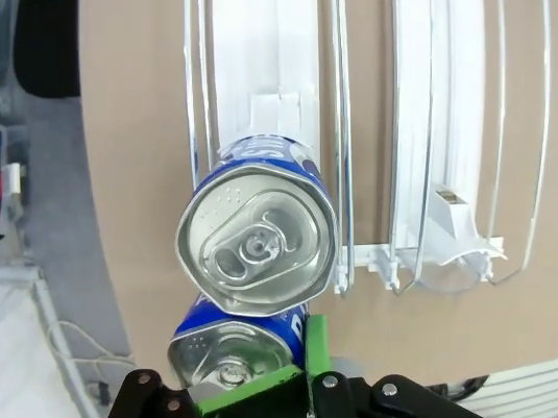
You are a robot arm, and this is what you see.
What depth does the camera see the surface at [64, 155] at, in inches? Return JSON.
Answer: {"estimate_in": 45.9}
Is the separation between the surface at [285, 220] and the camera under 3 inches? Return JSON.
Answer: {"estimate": false}
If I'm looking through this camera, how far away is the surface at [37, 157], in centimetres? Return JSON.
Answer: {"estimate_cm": 116.8}
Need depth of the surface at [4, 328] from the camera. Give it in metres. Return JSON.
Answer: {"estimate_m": 1.117}
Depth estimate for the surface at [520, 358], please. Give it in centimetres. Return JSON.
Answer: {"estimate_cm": 31.2}
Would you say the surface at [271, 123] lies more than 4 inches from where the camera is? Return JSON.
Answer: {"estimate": true}
